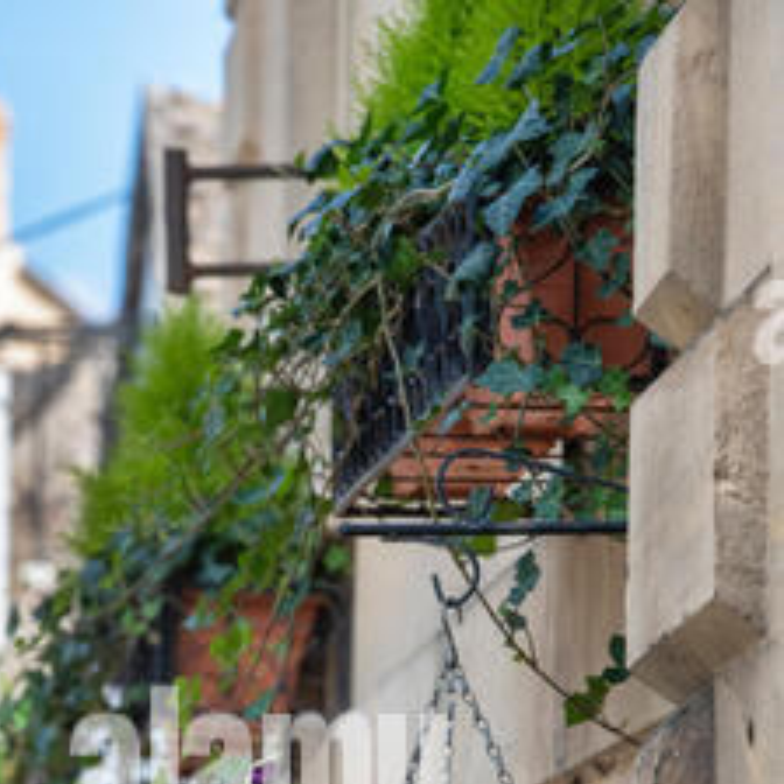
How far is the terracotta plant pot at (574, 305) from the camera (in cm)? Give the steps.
Endpoints: (613, 215), (612, 371)
Actual size ≈ 19.8 cm
Apparent size = √((613 - 612)² + (371 - 215)²) = 156 px
Focal length ≈ 5890 px
Depth = focal length · actual size / apparent size = 5890 · 19.8 / 156 = 747.6 cm
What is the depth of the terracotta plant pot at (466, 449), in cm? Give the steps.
Endpoints: (392, 499), (554, 401)
Actual size ≈ 26.8 cm
Apparent size = √((554 - 392)² + (499 - 401)²) = 189 px
Depth = focal length · actual size / apparent size = 5890 · 26.8 / 189 = 835.2 cm
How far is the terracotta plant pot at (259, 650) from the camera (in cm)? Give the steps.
Endpoints: (173, 653), (306, 652)
Actual size ≈ 27.6 cm
Apparent size = √((306 - 173)² + (653 - 652)²) = 133 px
Depth = focal length · actual size / apparent size = 5890 · 27.6 / 133 = 1222.3 cm
